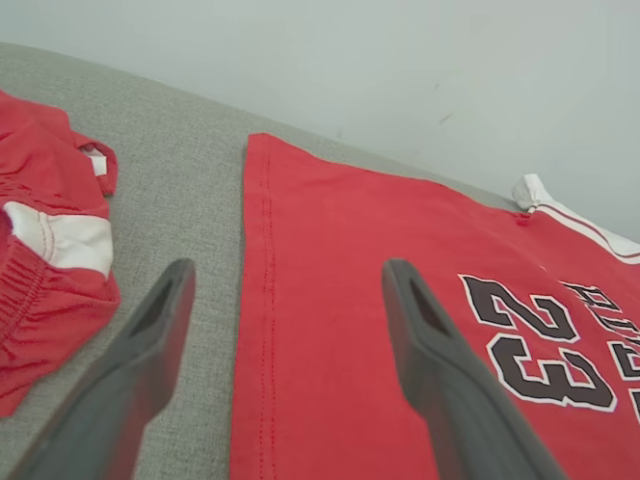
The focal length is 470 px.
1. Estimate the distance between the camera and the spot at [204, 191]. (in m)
Around 0.282 m.
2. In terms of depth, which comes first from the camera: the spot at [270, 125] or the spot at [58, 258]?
The spot at [58, 258].
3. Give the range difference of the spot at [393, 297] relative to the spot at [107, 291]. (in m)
Around -0.097 m.
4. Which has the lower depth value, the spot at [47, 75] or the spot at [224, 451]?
The spot at [224, 451].
